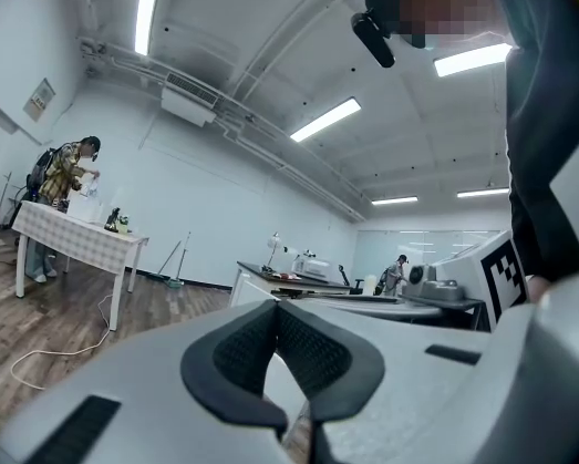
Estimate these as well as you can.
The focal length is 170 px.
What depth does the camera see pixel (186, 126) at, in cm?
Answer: Somewhere near 253.2 cm.
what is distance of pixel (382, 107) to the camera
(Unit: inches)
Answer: I'd estimate 94.9 in.
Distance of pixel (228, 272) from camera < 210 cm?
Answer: no
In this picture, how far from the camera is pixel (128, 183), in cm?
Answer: I'd say 200.9 cm.
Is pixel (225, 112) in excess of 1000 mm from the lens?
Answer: yes
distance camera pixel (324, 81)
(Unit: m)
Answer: That's 2.144 m.
